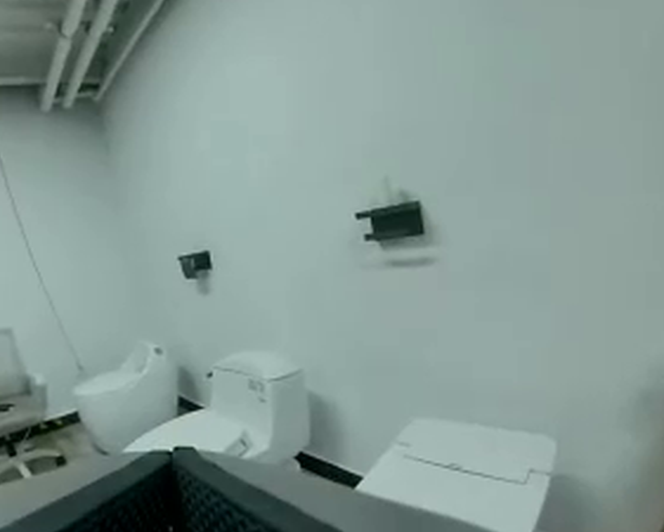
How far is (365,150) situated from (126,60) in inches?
75.74

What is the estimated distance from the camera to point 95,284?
2208 mm

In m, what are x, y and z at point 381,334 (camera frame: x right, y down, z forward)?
(0.170, 0.225, 1.255)

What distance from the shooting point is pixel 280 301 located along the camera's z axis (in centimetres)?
152.4

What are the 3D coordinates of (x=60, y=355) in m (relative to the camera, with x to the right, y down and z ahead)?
(-1.840, 0.653, 1.947)

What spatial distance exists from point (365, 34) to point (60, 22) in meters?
1.70

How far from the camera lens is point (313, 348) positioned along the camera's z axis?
1449mm

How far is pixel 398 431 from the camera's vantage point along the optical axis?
1263mm

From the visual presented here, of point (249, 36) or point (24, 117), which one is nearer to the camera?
point (249, 36)

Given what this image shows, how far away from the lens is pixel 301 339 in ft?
4.86

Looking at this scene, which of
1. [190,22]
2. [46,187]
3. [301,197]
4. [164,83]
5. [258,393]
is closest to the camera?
[258,393]

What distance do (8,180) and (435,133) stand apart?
2598 millimetres

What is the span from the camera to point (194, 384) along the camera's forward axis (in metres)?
2.10

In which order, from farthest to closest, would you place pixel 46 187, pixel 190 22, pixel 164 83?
pixel 46 187, pixel 164 83, pixel 190 22

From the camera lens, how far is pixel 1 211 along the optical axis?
1707 mm

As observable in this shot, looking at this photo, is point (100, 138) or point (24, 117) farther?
point (100, 138)

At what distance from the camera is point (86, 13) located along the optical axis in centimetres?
144.7

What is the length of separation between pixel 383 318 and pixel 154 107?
1.73m

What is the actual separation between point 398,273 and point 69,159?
2.46 metres

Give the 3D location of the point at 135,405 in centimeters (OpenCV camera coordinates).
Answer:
(-100.4, 77.5, 164.2)

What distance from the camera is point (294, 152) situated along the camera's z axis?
1.33 meters

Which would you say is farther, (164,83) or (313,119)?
(164,83)

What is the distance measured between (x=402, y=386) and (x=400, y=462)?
0.38 m
